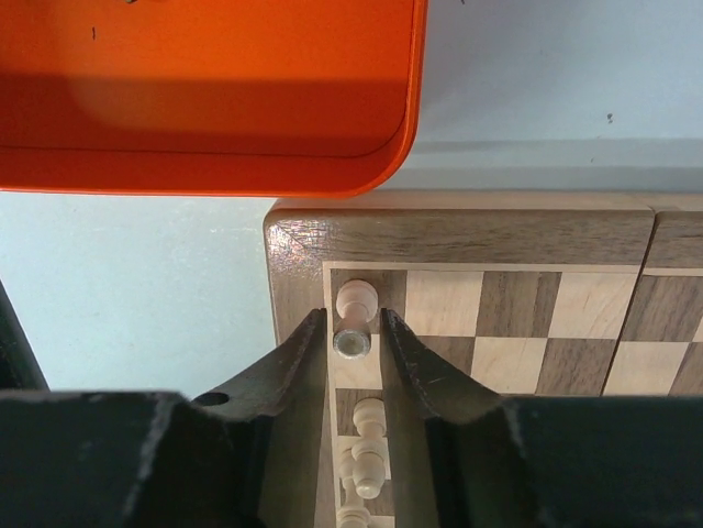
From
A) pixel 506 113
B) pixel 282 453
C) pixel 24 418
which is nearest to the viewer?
pixel 24 418

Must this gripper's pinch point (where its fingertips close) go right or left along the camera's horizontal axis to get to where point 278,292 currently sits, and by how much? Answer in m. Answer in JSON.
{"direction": "left", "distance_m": 0.031}

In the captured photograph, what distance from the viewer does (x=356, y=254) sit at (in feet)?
0.541

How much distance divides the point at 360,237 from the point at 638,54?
11.8 centimetres

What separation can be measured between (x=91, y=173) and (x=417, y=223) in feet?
0.365

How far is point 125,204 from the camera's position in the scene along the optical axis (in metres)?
0.189

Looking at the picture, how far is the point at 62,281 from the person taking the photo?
20.9cm

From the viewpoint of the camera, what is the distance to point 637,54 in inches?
5.93

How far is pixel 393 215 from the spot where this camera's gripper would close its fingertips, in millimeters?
39

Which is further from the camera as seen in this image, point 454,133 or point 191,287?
point 191,287

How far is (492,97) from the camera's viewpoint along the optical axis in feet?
0.525

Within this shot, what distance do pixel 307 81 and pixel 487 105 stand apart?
68 millimetres

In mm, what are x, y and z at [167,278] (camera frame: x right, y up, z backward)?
(-90, -6, -205)

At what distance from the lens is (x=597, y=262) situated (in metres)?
0.160

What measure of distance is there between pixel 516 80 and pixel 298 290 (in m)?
0.115

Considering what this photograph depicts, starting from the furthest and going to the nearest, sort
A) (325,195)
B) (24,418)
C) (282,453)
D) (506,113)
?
1. (506,113)
2. (325,195)
3. (282,453)
4. (24,418)

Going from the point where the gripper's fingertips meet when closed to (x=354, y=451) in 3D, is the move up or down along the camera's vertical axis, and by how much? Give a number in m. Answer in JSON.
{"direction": "down", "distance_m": 0.074}

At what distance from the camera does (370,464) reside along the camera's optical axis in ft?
0.687

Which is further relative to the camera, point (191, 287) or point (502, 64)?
point (191, 287)

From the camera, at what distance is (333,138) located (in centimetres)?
16.5

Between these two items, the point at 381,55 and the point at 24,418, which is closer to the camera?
the point at 24,418

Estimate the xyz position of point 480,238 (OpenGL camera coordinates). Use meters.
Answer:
(0.046, 0.010, -0.159)

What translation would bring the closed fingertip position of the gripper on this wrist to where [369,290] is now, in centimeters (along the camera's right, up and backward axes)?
(0.6, 0.7, -1.7)

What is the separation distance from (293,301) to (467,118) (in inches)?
3.91

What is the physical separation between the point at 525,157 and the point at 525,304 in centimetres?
5.8

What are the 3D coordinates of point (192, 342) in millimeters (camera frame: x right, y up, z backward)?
(-84, -39, -221)

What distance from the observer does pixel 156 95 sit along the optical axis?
0.163 meters
